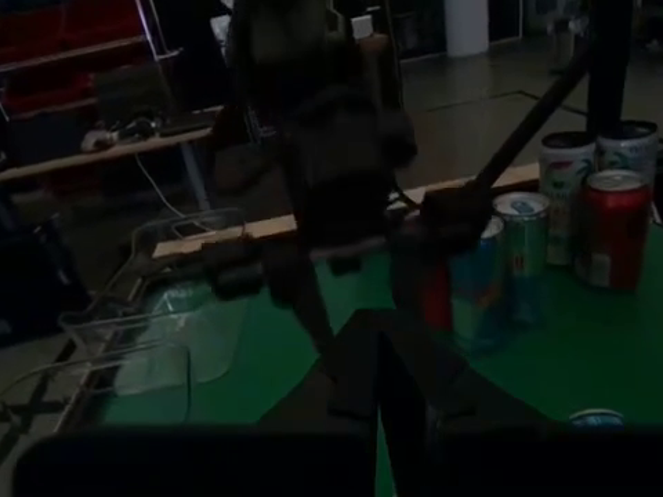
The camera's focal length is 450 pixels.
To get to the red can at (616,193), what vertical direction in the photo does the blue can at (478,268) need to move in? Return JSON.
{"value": "up"}
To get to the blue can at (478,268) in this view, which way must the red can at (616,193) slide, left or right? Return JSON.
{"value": "left"}
